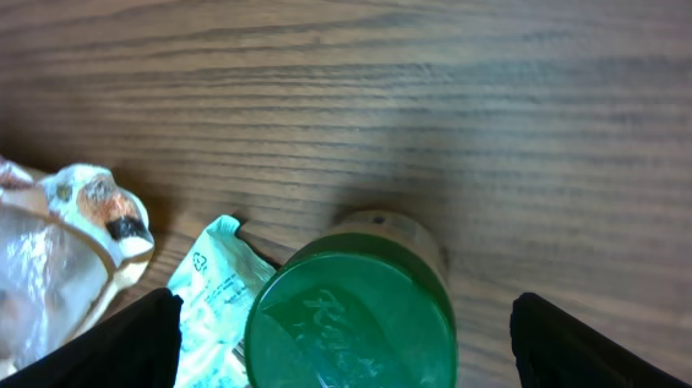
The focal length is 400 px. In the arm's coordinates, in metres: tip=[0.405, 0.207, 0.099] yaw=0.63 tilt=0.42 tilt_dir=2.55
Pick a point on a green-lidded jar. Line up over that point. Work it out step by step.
Green-lidded jar: at (352, 328)
Going straight down, the gripper lands at: (366, 282)
Error right in the picture ≈ -0.004 m
Error up in the picture ≈ -0.014 m
Picture right, in the arm's axes = (cos(yaw), sin(yaw)) = (cos(0.63), sin(0.63)) = (0.808, 0.589)
Picture up, in the arm's axes = (-sin(yaw), cos(yaw)) = (-0.589, 0.808)
Move = error right × picture right + error up × picture up = -0.004 × (0.808, 0.589) + (-0.014) × (-0.589, 0.808) = (0.005, -0.014) m
Goal = tip + move = (0.405, 0.207) + (0.005, -0.014) = (0.410, 0.193) m
Distance to move = √(0.005² + (-0.014)²) = 0.015 m
Lined up before moving (within 0.02 m)? 0.015 < 0.02, so yes
